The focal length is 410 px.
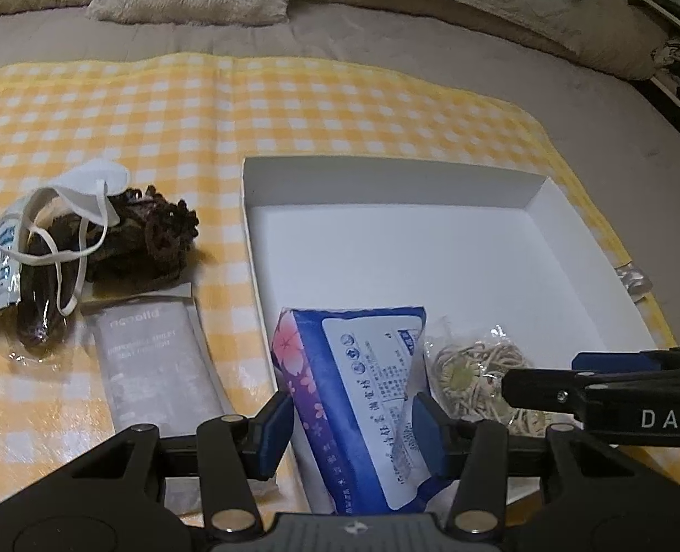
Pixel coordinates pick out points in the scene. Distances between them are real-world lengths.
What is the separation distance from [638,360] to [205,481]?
214mm

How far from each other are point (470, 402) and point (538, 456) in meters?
0.155

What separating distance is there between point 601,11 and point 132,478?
5.293 feet

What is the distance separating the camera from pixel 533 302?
34.3 centimetres

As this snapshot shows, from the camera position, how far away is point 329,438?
0.169 metres

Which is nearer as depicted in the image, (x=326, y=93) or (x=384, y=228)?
(x=384, y=228)

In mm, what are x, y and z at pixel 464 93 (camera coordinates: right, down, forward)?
(191, -289, 580)

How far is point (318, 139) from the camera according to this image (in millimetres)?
413

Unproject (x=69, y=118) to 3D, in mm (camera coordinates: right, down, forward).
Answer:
(-295, -177, 354)

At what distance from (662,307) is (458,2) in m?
0.792

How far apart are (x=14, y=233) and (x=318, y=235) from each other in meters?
0.232

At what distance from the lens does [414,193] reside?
36.9cm

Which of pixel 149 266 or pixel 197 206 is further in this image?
pixel 197 206

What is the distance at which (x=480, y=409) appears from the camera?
230 millimetres

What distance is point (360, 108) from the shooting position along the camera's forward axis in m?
0.469

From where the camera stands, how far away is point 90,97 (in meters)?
0.383

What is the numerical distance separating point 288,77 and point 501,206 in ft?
0.991

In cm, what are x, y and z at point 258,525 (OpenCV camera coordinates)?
(-1.4, 4.1, 5.8)

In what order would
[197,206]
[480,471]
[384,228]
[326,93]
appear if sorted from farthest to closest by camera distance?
[326,93], [384,228], [197,206], [480,471]

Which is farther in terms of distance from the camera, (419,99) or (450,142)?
(419,99)

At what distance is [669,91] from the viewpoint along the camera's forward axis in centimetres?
97.7

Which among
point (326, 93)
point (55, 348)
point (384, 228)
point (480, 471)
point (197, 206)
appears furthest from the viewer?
point (326, 93)

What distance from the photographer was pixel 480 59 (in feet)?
2.361
